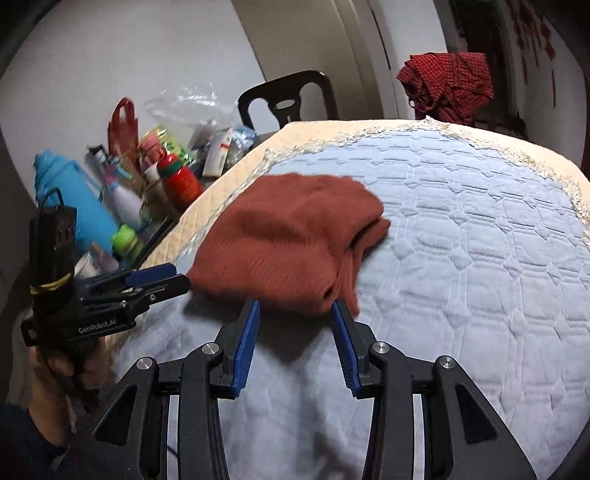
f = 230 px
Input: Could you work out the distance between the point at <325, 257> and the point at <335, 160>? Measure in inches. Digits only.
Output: 9.7
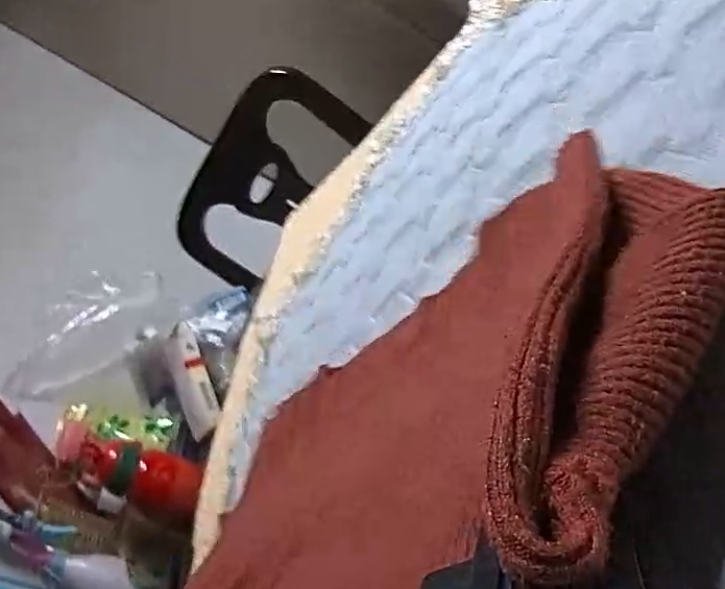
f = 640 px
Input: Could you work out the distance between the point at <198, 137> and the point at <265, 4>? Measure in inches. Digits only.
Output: 14.5
